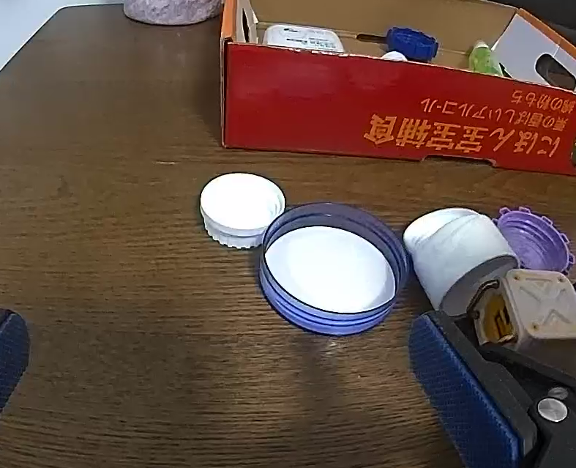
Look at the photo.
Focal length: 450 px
What's the z-distance of the point at x=148, y=202 from the camera? (Unit: inches)

About 9.0 in.

Distance of the point at x=210, y=433 from the lens? (Unit: inches)

It's 5.9 in away.

Looking at this photo, is the point at x=252, y=450 farther from the camera than the point at x=304, y=233? Write 1 for yes and 0 for no.

0

Camera-to-point at x=383, y=194 range? (Unit: inches)

Roughly 10.2 in.

Which of the point at x=350, y=9 and the point at x=32, y=275 is at the greater distance from the camera?

The point at x=350, y=9 is further away.

In three-dimensional space, how far apart are the point at x=32, y=275 and the point at x=148, y=202? (Unit: inches)

I'd say 2.9 in.

